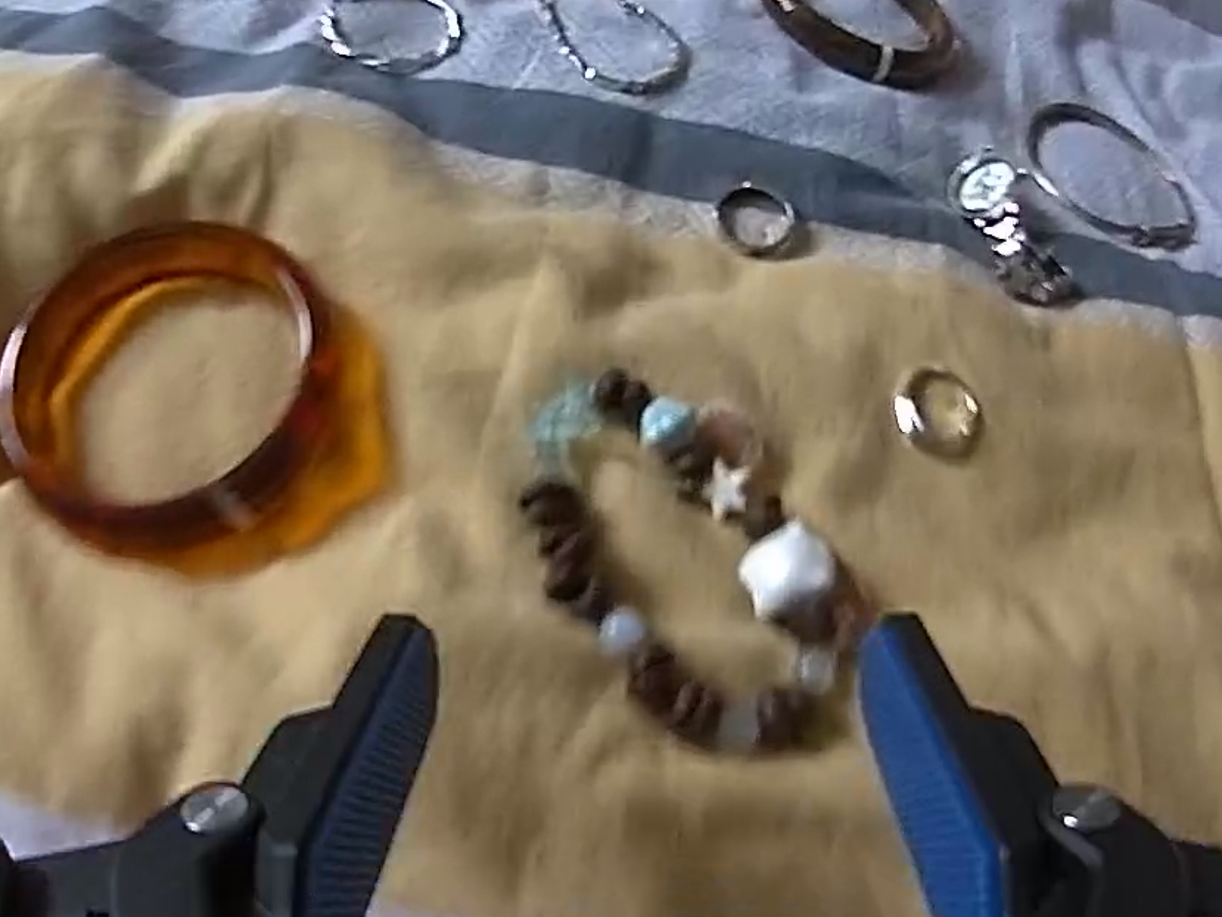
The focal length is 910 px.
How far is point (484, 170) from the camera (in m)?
0.215
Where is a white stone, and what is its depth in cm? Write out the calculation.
Pixel: (790, 569)
Opposite edges: (746, 588), (828, 548)
Apparent size = sqrt((828 - 746)**2 + (588 - 548)**2) = 91 px
Actual size ~ 1.7 cm
Depth = focal length * actual size / apparent size = 910 * 1.7 / 91 = 17.0 cm
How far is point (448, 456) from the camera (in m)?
0.170
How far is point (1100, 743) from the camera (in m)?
0.155
